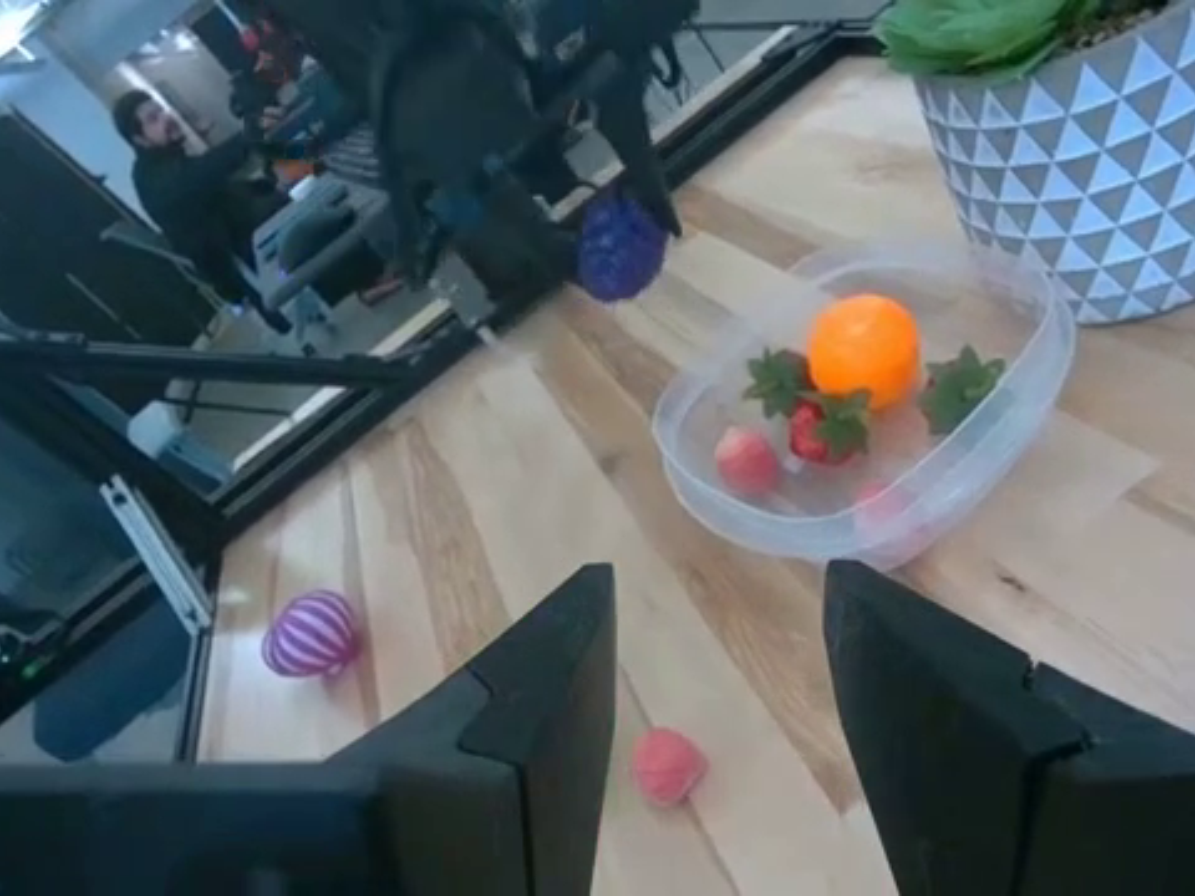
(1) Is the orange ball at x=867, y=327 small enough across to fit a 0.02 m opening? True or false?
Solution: False
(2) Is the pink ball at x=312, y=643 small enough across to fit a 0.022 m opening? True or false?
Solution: False
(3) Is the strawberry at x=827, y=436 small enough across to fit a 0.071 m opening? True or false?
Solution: True
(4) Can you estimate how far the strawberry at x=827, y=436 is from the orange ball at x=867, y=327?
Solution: 0.054 m
